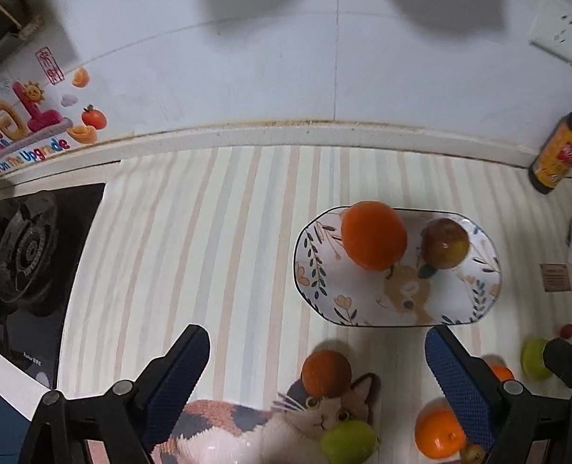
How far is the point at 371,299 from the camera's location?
0.328 meters

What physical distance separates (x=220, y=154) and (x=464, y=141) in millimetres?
417

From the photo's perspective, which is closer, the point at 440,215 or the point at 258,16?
the point at 258,16

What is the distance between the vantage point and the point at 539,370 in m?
0.222

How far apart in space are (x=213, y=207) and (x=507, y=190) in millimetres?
492

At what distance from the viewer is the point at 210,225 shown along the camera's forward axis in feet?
1.351

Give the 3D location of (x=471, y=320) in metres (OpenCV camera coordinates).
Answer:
(0.217, 0.105, 0.278)

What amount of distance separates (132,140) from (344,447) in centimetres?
58.1

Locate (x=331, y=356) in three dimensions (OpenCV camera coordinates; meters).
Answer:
(0.044, 0.127, 0.271)

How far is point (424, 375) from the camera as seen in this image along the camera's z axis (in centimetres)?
28.2

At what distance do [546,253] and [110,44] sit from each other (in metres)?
0.748

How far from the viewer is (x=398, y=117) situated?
40.0 centimetres

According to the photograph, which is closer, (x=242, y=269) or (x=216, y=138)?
(x=242, y=269)

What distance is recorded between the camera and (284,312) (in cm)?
34.2

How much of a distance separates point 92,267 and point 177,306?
0.189 meters

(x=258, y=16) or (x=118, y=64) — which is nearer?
(x=258, y=16)

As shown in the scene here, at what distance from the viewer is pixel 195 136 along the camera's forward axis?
0.464 meters

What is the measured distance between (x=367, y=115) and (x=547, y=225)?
37.2 centimetres

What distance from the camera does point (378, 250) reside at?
0.980ft

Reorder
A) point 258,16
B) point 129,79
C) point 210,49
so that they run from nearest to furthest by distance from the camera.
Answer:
point 258,16
point 210,49
point 129,79

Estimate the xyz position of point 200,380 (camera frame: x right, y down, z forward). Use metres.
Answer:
(-0.109, 0.180, 0.311)

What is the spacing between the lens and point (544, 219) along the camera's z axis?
35.4 centimetres

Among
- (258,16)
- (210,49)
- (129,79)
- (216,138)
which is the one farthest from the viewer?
(216,138)
